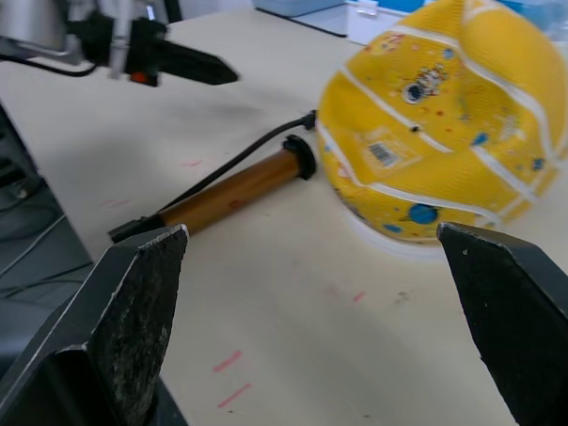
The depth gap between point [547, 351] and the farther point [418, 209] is 17.0 cm.
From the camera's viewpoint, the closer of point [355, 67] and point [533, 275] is point [533, 275].
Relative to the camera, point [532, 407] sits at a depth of 6.7 cm.
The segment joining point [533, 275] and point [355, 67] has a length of 26.6 cm.
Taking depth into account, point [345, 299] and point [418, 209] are 8.2 cm apart.
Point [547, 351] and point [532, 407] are 1.2 cm apart.
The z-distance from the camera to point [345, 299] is 26.5 cm.
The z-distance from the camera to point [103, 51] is 30.5 cm.
